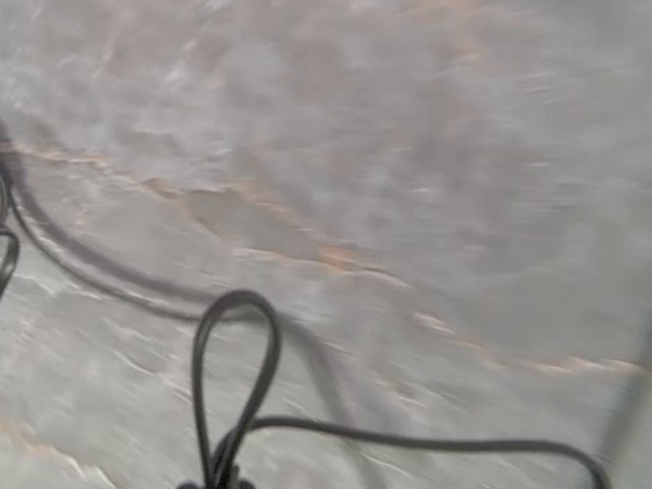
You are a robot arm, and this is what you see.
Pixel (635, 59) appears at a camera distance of 0.263 metres.
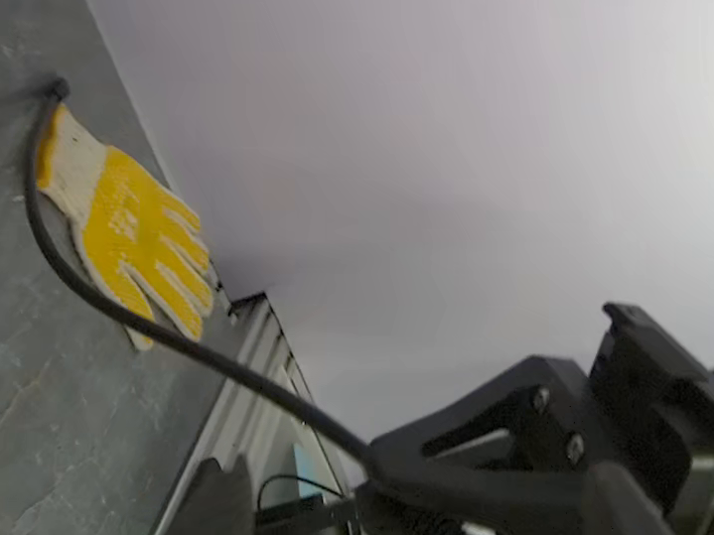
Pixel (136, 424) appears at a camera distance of 0.513 metres.
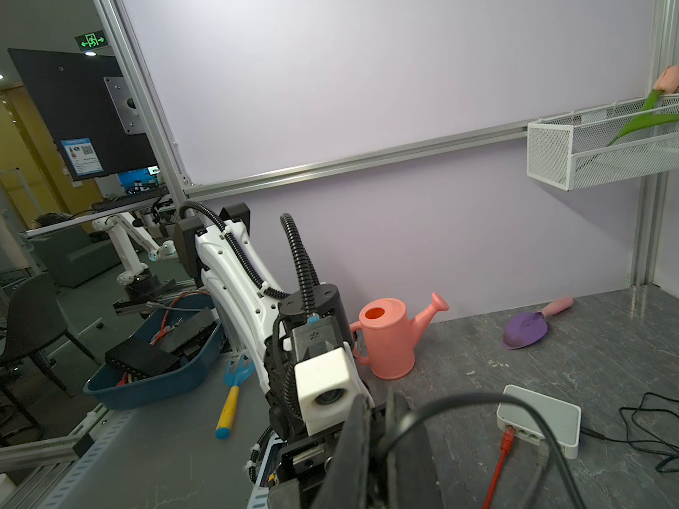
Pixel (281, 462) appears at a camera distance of 0.213 metres.
